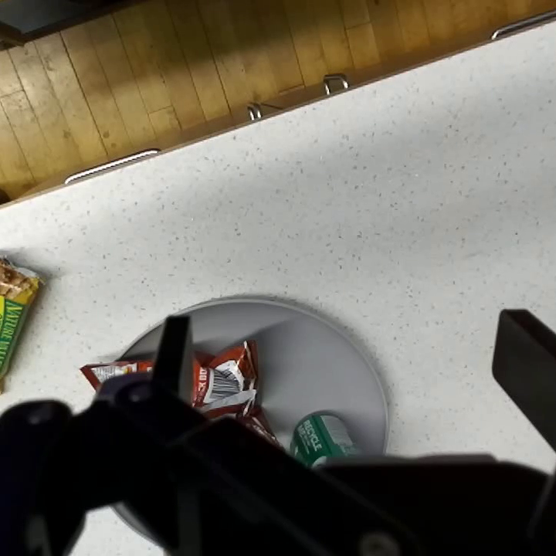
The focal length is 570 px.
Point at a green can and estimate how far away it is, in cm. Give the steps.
Location: (320, 435)
Edges: (290, 445), (349, 430)
Span in pixels = √((349 - 290)² + (445 - 430)²) = 61 px
Physical span ≈ 5.3 cm
Distance from the camera = focal length × physical span / span in pixels = 570 × 5.3 / 61 = 49.5 cm
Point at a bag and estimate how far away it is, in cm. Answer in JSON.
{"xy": [222, 378], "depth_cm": 45.8}
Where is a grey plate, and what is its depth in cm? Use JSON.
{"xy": [311, 347], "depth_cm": 48.6}
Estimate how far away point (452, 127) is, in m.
0.441
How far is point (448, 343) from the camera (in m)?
0.500
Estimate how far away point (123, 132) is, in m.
1.197
